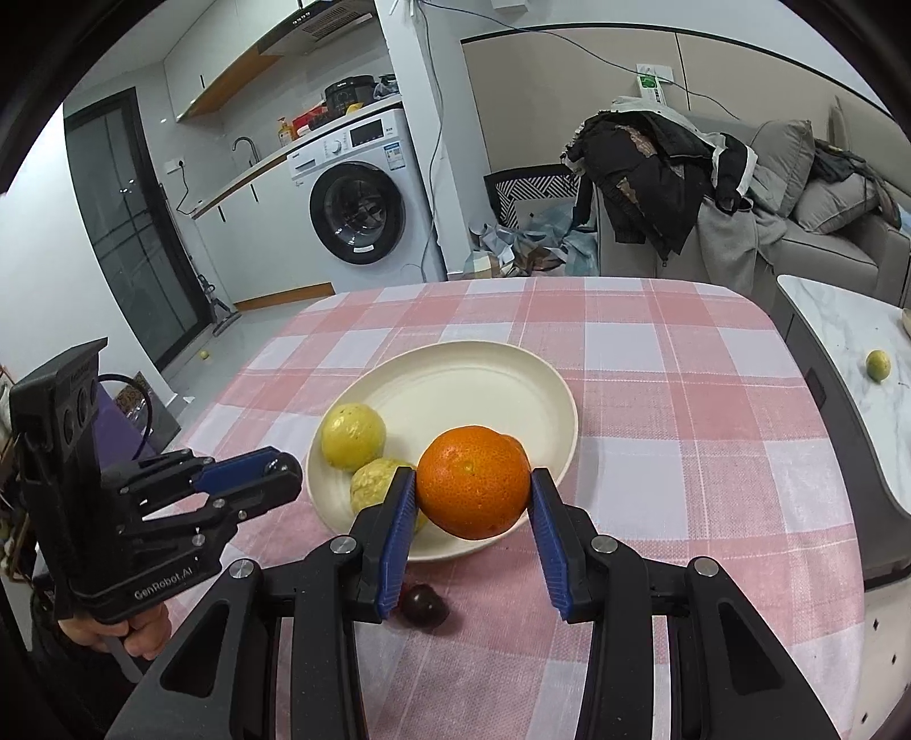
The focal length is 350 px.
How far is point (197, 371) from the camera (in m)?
1.567
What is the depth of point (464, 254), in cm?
133.2
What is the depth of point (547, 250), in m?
1.359
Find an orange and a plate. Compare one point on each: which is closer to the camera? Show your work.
Orange: pixel (472, 473), depth ≈ 9.8 cm
Plate: pixel (434, 389), depth ≈ 29.3 cm
Depths: 9.8 < 29.3
Closer: orange
